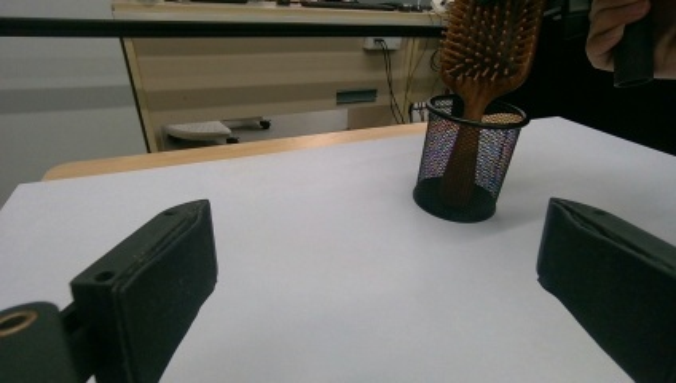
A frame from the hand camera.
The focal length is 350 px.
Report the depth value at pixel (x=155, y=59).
47 in

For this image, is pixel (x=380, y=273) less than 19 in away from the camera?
yes

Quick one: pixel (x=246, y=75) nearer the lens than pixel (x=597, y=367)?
no

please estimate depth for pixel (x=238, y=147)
19 in

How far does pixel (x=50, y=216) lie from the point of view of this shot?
12 in

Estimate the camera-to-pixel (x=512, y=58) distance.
12 in

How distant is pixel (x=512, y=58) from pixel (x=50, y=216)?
17 in

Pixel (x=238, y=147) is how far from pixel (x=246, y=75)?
39 in

